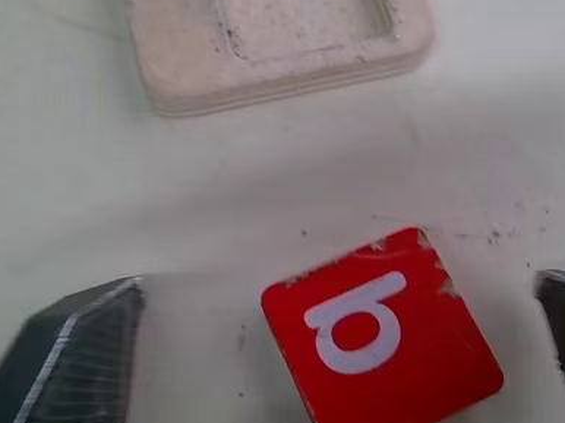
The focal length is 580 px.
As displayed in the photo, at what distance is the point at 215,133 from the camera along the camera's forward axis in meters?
0.12

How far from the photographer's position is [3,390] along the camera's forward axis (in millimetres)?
63

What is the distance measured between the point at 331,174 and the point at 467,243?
3.0 cm

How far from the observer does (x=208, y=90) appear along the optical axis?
0.12 m

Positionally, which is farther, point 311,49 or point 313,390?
point 311,49

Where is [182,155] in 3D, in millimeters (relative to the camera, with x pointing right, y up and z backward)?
(-20, 11, -118)

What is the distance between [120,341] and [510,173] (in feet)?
0.28

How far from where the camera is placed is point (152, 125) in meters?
0.12

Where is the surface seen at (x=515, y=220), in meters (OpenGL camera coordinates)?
(0.047, -0.002, -0.116)

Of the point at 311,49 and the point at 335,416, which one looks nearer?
the point at 335,416

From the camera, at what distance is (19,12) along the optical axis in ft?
0.42

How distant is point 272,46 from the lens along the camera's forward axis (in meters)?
0.12

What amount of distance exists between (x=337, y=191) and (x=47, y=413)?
0.233 ft

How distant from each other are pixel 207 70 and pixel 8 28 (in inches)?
1.79

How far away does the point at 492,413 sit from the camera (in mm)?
99

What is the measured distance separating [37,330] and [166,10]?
7.8cm

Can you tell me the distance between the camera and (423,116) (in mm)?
124

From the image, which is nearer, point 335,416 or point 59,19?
point 335,416

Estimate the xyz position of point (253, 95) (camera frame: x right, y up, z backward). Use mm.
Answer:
(-6, 24, -122)

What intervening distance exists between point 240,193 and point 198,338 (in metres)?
0.03

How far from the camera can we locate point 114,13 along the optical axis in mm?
129
